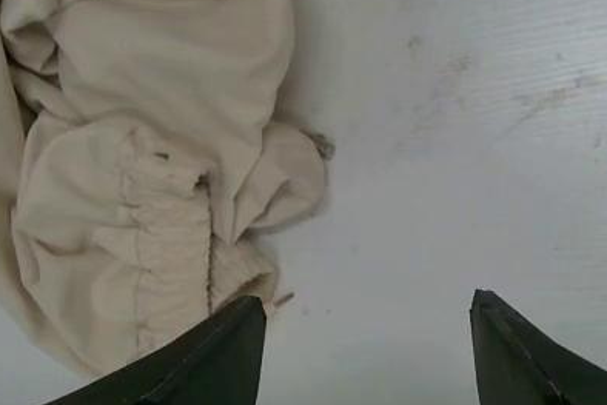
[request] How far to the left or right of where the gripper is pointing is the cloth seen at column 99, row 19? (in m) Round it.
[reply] left by 0.14 m
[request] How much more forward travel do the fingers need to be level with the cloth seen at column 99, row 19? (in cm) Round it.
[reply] about 20 cm
